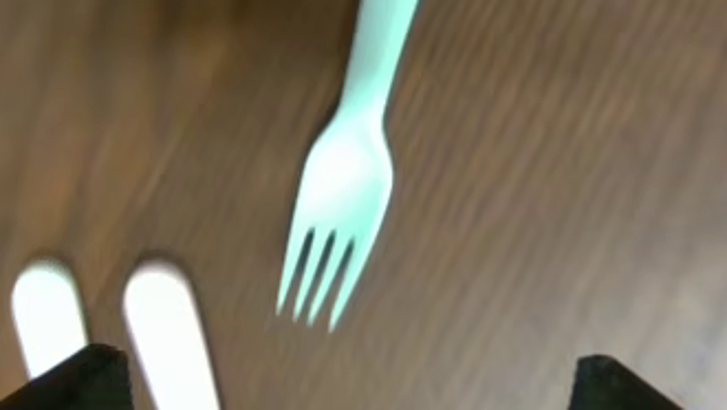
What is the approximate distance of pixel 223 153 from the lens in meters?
0.21

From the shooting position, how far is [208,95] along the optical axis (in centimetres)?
20.8

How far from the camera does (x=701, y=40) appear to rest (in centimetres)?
18.0

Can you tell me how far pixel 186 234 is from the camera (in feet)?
0.71

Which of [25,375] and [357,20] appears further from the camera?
[25,375]

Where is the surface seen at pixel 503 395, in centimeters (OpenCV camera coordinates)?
(3.9, 5.2, 20.4)

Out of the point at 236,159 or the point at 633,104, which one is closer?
the point at 633,104

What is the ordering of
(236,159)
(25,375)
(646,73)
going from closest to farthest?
(646,73)
(236,159)
(25,375)

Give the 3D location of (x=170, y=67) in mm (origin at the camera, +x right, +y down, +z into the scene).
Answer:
(-58, -41, 210)

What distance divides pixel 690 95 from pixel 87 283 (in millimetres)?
184

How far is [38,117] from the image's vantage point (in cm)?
22.1

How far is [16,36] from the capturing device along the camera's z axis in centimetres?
21.9

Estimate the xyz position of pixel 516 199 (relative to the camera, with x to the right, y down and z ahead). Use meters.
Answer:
(0.041, -0.002, 0.195)

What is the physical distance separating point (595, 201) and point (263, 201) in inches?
3.65

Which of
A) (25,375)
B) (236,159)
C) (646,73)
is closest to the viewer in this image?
(646,73)

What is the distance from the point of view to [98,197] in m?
0.22

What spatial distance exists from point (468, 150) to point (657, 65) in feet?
0.17

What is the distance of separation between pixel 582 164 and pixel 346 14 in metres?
0.08

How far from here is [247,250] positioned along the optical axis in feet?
0.70

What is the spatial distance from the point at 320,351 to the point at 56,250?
0.09 meters

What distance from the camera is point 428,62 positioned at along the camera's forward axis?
0.19 meters

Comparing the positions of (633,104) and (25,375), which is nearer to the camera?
(633,104)

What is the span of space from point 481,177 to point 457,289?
32 mm
